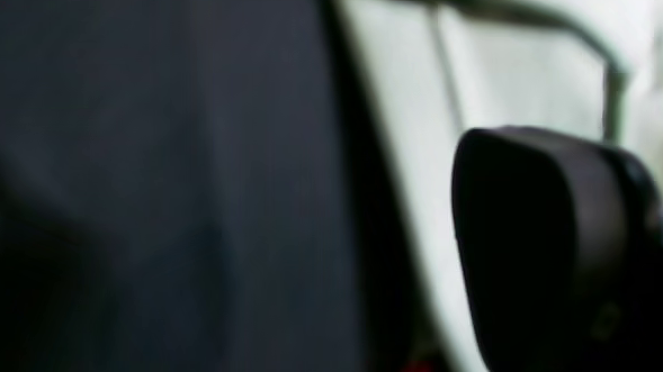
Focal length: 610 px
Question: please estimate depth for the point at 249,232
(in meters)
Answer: 0.156

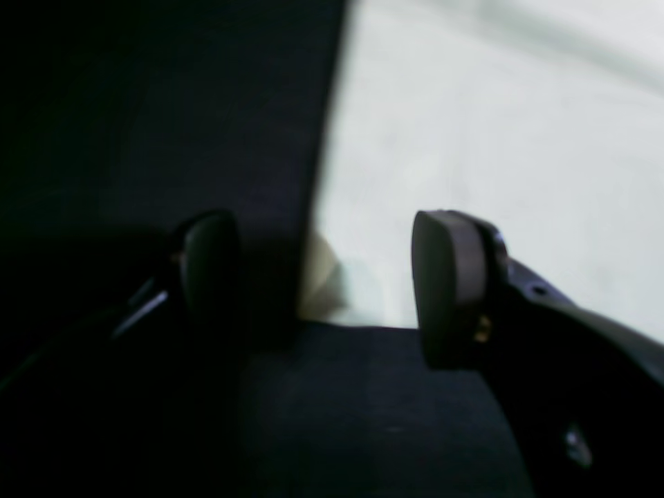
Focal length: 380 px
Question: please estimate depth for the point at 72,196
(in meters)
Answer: 0.128

